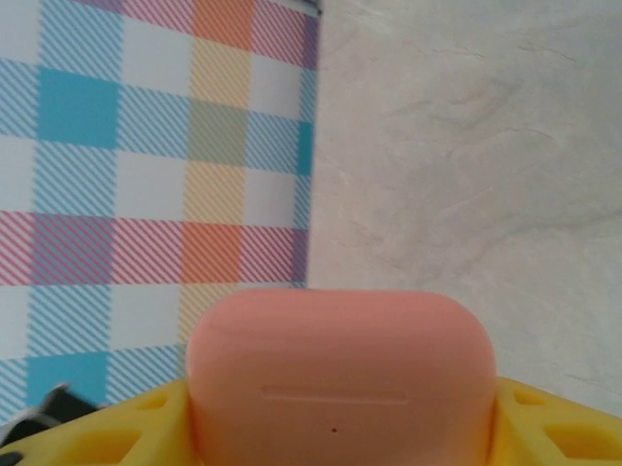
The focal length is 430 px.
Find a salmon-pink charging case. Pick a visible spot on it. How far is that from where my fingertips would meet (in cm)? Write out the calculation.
Where the fingertips would meet: at (339, 404), depth ≈ 9.3 cm
Salmon-pink charging case: at (329, 394), depth ≈ 7.6 cm
Ahead = object depth - fingertip depth = 7.6 - 9.3 = -1.7 cm
Right of the fingertips ≈ -0.2 cm
Down from the fingertips ≈ -0.8 cm
Straight-line distance = sqrt(ahead^2 + right^2 + down^2) = sqrt((-1.7)^2 + (-0.2)^2 + (-0.8)^2) = 1.9 cm
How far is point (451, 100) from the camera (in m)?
0.40
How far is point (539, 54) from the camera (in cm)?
32.3
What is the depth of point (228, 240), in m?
0.63
